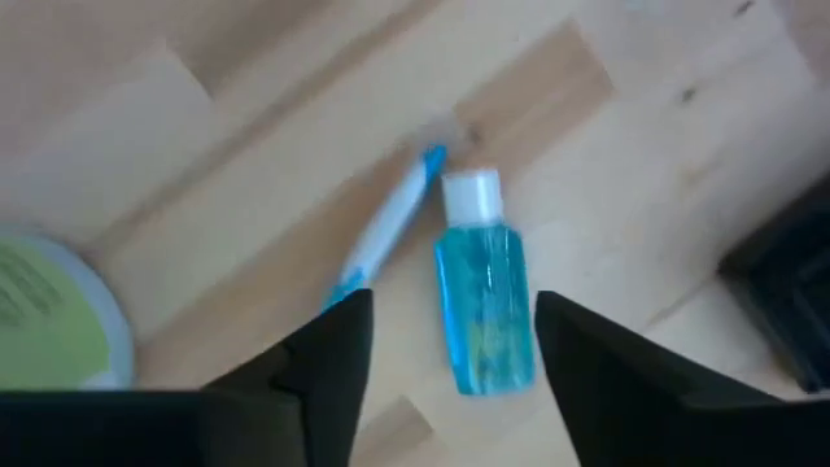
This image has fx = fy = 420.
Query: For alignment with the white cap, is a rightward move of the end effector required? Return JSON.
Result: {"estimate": true}
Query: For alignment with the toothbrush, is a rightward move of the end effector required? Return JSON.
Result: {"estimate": false}
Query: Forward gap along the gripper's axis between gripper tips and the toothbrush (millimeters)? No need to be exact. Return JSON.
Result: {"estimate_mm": 67}
